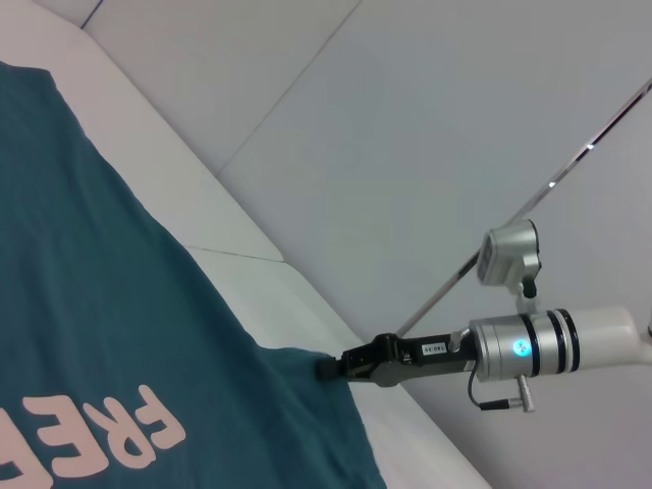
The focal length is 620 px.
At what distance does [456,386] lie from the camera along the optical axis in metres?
0.807

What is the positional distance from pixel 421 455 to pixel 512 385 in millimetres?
171

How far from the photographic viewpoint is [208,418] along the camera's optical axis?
0.445 m

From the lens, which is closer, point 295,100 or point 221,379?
point 221,379

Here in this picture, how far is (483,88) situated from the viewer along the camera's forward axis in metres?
0.814

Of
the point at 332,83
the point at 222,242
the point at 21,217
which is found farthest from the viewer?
the point at 332,83

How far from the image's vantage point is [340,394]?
606 mm

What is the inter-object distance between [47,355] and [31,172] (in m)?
0.224

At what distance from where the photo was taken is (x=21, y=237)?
44.9 centimetres

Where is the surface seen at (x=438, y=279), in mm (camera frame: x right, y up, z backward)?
(158, -41, -824)

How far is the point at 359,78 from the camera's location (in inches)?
34.71

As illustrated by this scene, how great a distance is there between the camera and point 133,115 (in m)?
0.897

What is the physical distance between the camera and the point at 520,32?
797mm

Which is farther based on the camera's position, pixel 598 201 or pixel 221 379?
pixel 598 201

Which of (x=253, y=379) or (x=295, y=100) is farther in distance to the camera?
(x=295, y=100)

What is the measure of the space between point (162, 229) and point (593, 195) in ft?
1.672

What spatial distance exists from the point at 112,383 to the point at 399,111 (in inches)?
23.09

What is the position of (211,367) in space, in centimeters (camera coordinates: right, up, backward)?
(-8.7, -9.6, -50.0)

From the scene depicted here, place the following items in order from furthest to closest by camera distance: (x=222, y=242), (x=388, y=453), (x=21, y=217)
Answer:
(x=222, y=242), (x=388, y=453), (x=21, y=217)

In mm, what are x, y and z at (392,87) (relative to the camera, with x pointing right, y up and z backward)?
(101, 223, -861)

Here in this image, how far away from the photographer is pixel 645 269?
73.4cm

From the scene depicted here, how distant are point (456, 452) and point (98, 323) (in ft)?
1.698

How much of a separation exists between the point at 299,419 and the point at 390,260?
385mm
